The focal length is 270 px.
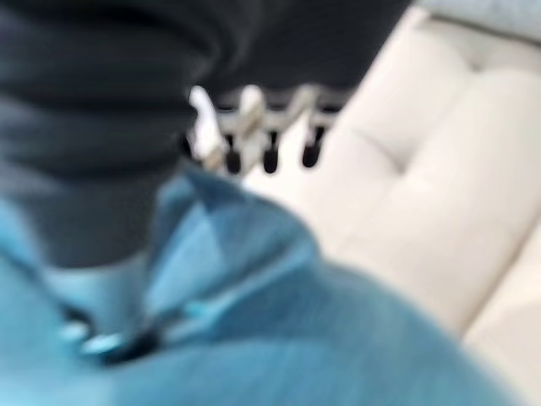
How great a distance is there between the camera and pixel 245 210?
11.5 cm

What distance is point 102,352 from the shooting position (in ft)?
0.275

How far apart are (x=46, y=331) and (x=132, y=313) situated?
1.02 inches

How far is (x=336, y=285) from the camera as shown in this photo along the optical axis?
0.109 metres

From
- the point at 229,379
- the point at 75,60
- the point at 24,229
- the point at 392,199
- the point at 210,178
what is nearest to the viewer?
the point at 75,60

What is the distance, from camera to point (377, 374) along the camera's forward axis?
9.4 cm

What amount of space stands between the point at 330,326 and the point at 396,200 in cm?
37.1

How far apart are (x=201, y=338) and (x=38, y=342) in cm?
5.2

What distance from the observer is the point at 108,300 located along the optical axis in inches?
3.10

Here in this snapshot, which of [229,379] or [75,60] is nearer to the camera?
[75,60]

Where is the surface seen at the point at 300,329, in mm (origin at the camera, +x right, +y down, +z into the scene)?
(16, 42, 99)

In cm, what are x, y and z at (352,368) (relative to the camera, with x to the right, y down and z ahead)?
(3.3, 5.3, 9.4)

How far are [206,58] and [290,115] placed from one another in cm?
7.4

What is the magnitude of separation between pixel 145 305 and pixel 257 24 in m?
0.086

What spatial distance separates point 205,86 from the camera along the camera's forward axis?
88mm

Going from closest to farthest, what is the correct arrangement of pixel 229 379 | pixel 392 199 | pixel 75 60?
pixel 75 60, pixel 229 379, pixel 392 199

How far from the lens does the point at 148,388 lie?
3.15 inches

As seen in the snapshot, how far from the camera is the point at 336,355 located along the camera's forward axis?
0.095m

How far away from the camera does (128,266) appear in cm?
7.5

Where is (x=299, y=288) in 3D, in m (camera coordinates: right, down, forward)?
(0.015, 0.026, 0.097)

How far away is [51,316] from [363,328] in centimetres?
10.7

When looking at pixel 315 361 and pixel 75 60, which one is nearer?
pixel 75 60

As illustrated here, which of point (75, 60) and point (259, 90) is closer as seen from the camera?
point (75, 60)
